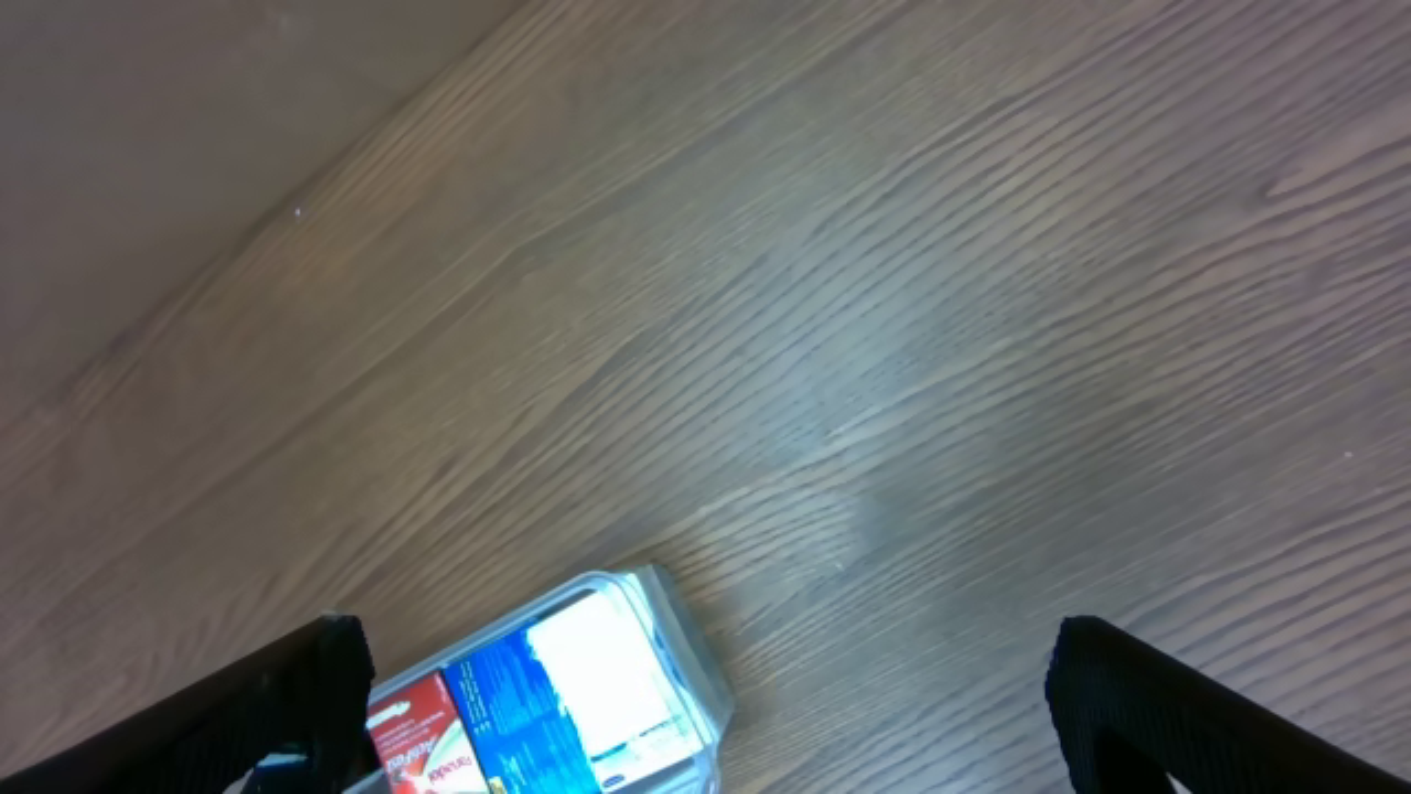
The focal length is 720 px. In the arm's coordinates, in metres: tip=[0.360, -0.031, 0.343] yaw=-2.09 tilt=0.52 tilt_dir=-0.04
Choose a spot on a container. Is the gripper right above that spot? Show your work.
Container: pixel (585, 684)
Going straight down, the gripper lands at: (851, 466)
Error right in the image ≈ -0.155 m
Error up in the image ≈ -0.131 m
Image right, in the arm's axes = (cos(yaw), sin(yaw)) = (cos(-2.09), sin(-2.09)) = (-0.496, -0.868)
Image up, in the arm's axes = (-sin(yaw), cos(yaw)) = (0.868, -0.496)
Move = error right × image right + error up × image up = -0.155 × (-0.496, -0.868) + (-0.131) × (0.868, -0.496) = (-0.037, 0.200) m
Goal = tip + move = (0.360, -0.031) + (-0.037, 0.200) = (0.323, 0.169) m
Distance to move = √((-0.037)² + 0.200²) = 0.203 m
Lined up (within 0.02 m)? 0.203 ≥ 0.02, so no
